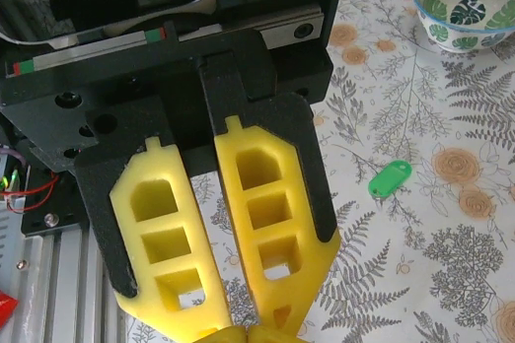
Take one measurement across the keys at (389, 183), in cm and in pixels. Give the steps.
Physical span ≈ 2.1 cm
Endpoints: (378, 173), (396, 189)
Span in the image = √((396 - 378)² + (189 - 173)²) = 24 px
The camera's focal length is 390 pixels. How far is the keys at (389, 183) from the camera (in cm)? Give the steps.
Depth = focal length · physical span / span in the image = 390 · 2.1 / 24 = 34.1 cm
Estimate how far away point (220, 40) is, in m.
0.104
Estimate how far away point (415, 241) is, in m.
0.328
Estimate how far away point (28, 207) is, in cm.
39.3
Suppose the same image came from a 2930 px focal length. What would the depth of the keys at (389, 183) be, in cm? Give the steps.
Depth = focal length · physical span / span in the image = 2930 · 2.1 / 24 = 256.4 cm
